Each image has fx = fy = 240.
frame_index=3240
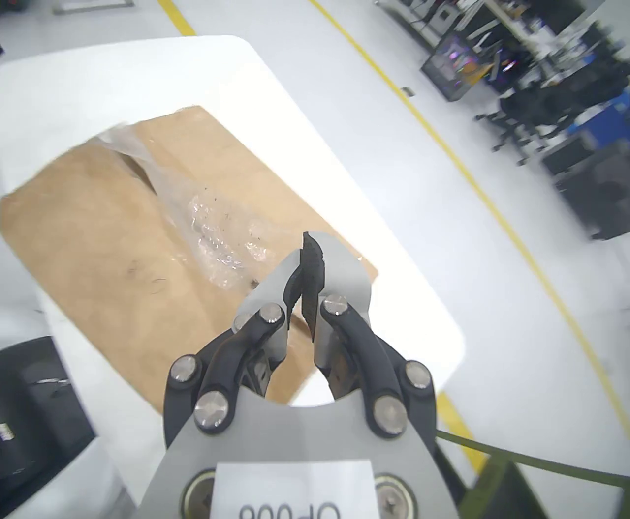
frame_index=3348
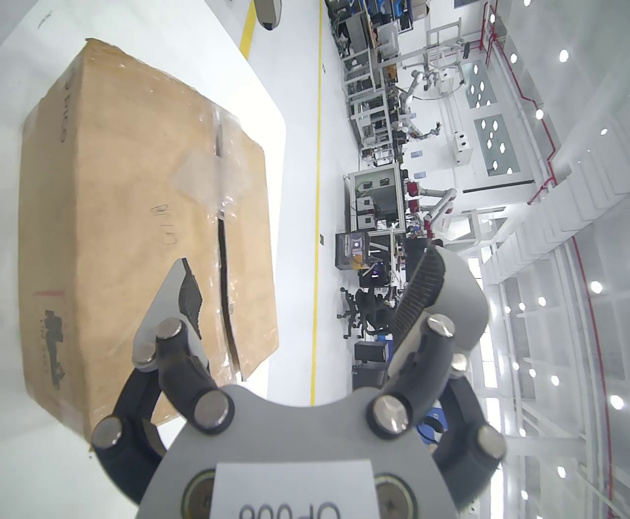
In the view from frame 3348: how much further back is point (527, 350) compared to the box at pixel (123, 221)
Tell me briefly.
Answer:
It's 194.3 inches deeper.
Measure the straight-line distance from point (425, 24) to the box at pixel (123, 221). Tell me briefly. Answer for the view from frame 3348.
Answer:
Approximately 306.0 inches.
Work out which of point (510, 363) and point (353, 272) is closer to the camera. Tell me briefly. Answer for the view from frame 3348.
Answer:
Point (353, 272) is in front.
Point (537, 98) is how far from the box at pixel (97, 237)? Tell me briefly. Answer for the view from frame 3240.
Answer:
~123.8 inches
